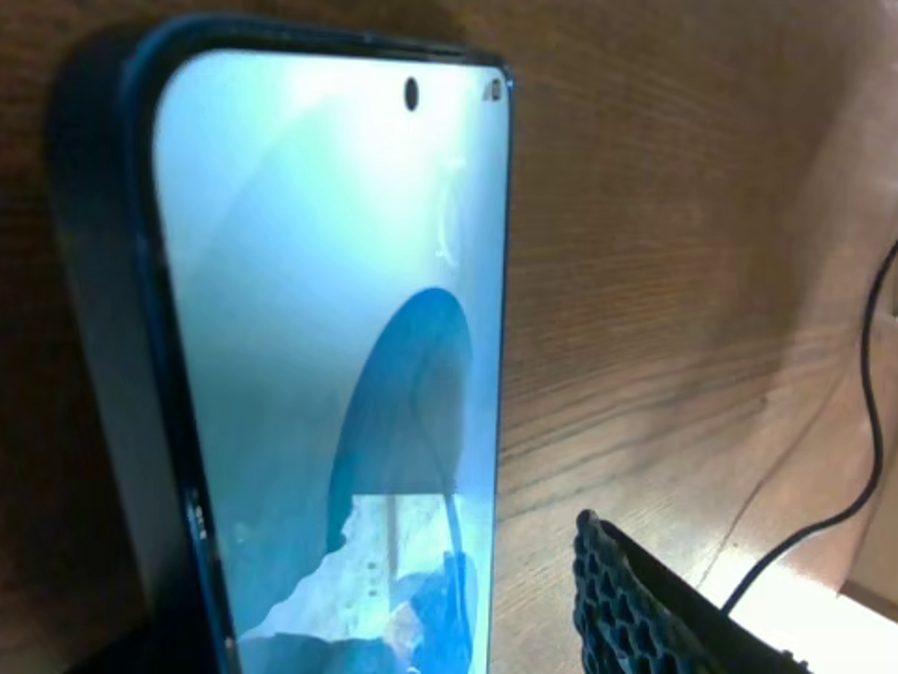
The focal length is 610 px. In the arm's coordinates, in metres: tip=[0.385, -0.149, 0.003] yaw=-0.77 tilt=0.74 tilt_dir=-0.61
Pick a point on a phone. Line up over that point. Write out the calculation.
Phone: pixel (279, 156)
Spot straight below the gripper: (410, 537)
Offset right in the picture ~ -0.021 m
Offset up in the picture ~ 0.060 m
Picture right, in the arm's axes = (cos(yaw), sin(yaw)) = (cos(-0.77), sin(-0.77)) = (0.718, -0.696)
Picture up, in the arm's axes = (-sin(yaw), cos(yaw)) = (0.696, 0.718)
Move = offset right * picture right + offset up * picture up = -0.021 * (0.718, -0.696) + 0.060 * (0.696, 0.718) = (0.027, 0.058) m
New position = tip + move = (0.385, -0.149) + (0.027, 0.058) = (0.412, -0.091) m
Distance to move = sqrt(0.027**2 + 0.058**2) = 0.064 m
Lined up to begin with (within 0.02 m)? 0.064 >= 0.02, so no
